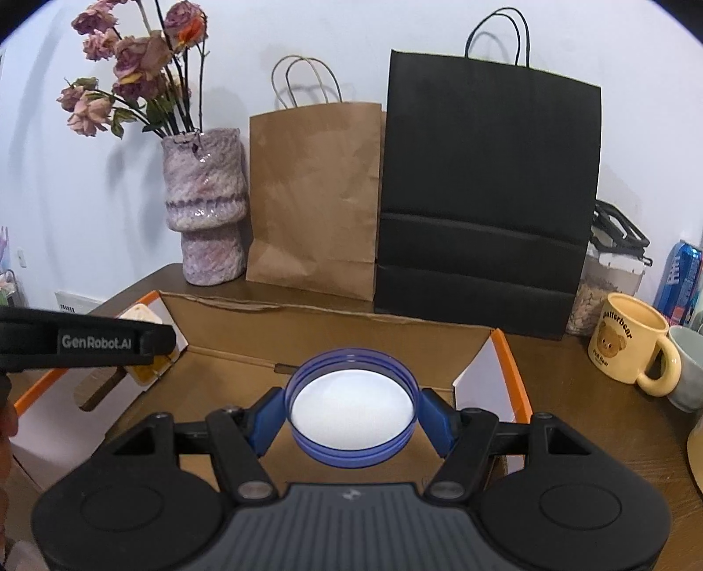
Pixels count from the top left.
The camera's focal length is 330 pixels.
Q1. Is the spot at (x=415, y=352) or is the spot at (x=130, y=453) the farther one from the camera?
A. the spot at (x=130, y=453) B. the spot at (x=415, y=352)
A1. B

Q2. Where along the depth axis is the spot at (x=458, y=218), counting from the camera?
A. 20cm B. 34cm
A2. B

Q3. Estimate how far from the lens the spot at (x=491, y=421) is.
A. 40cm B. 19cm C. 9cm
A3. C

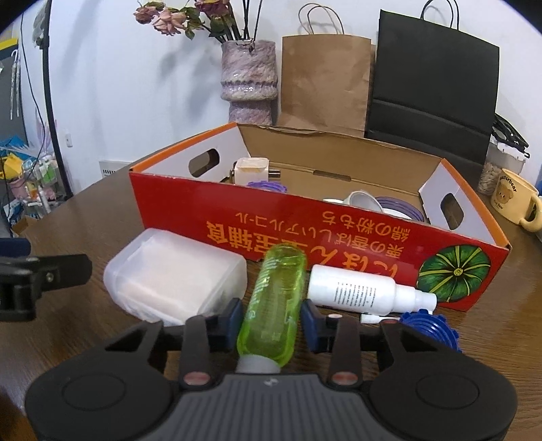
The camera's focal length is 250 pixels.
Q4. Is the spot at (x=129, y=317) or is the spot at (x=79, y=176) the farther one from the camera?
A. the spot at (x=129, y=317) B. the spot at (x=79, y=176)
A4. B

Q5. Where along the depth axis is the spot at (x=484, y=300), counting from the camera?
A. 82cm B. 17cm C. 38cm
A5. B

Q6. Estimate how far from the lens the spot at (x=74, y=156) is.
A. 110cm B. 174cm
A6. A

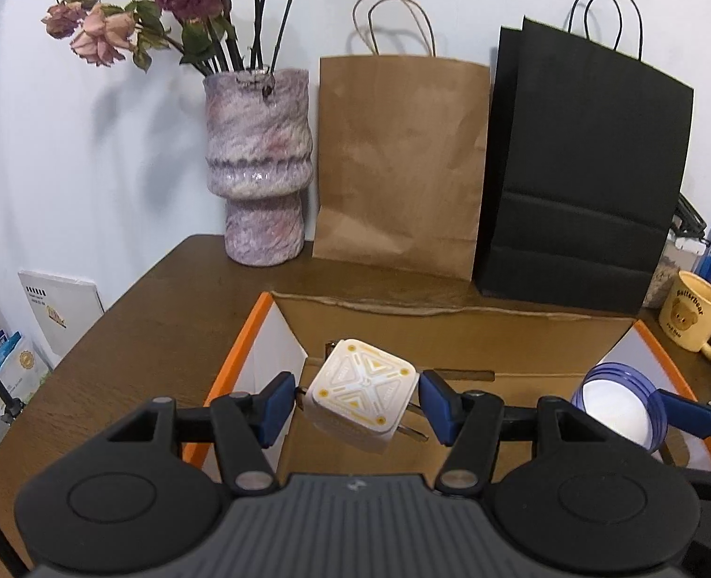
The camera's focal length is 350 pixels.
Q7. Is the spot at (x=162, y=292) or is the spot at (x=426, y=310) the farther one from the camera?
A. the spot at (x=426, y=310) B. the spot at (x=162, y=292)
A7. B

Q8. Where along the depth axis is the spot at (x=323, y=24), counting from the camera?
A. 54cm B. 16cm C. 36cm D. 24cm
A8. C

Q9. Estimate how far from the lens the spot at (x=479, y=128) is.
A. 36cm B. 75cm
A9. A

